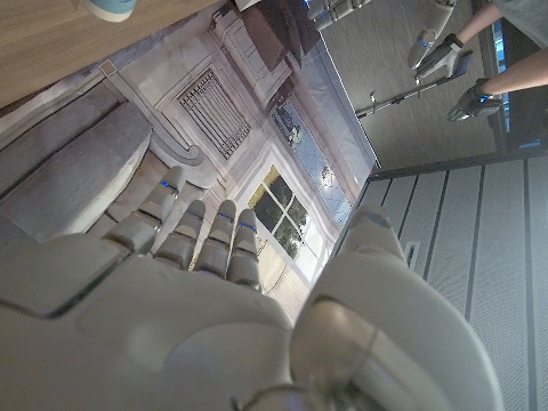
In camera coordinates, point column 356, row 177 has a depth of 1158 mm.
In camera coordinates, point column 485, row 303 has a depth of 1243 mm.
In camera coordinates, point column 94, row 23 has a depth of 383 mm.
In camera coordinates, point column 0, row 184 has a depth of 386 mm.
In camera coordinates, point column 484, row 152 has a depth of 1700 mm.
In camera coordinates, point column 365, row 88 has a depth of 1739 mm.
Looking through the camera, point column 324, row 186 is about 1021 mm away.
